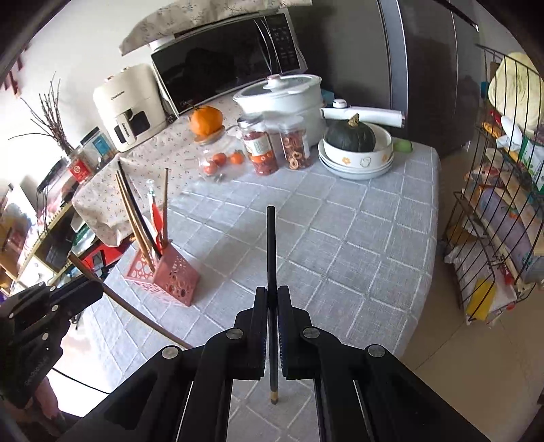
**Estimate the distance from the camera to pixel (172, 279).**
Pixel (172, 279) is at a depth of 288 mm.

**what depth is pixel (419, 99) at**
The distance between the lens and pixel (419, 99) is 427 mm.

**Estimate the distance that separates pixel (354, 355) and pixel (172, 279).**
distance from pixel (354, 355) to pixel (172, 279) is roughly 288 mm

**i need the depth for pixel (259, 166)**
From where the picture was taken, pixel (259, 166) is about 463 mm away.

**Need to know the nearer one: pixel (242, 97) or pixel (114, 238).**
Of the two, pixel (242, 97) and pixel (114, 238), the one nearest the camera is pixel (242, 97).

**How far does the camera sit from pixel (354, 355)?**
From where the picture was taken, pixel (354, 355) is about 66 mm away.

